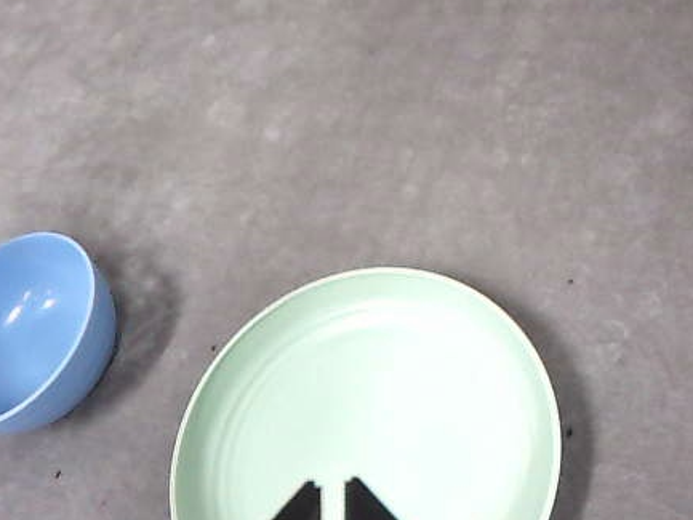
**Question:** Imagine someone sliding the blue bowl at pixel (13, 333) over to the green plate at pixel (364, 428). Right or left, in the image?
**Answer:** right

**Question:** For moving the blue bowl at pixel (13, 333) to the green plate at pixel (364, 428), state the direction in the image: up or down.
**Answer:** down

